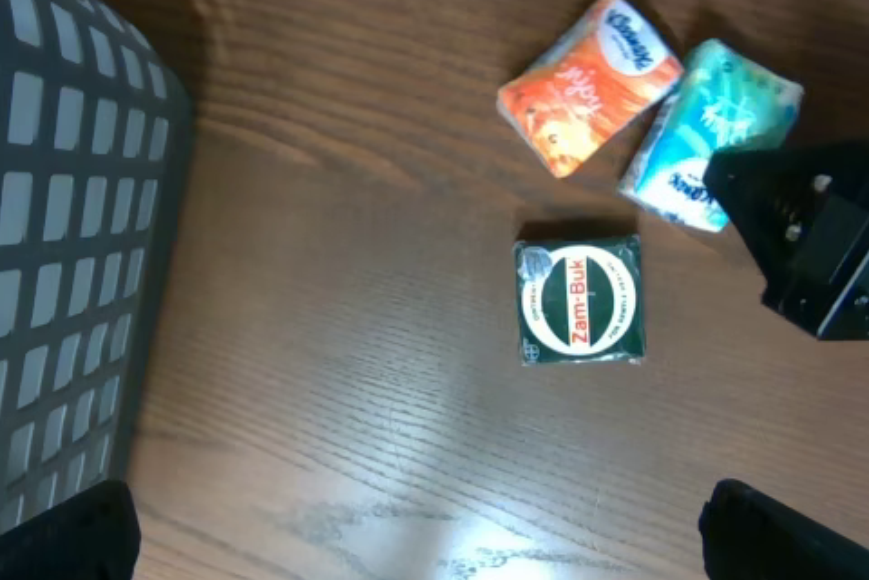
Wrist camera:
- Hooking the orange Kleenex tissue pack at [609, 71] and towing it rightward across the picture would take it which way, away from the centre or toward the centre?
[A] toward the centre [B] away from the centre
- [B]
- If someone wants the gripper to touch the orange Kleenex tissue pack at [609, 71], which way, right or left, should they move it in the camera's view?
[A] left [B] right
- [B]
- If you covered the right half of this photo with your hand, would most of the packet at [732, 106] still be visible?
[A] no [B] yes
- [A]
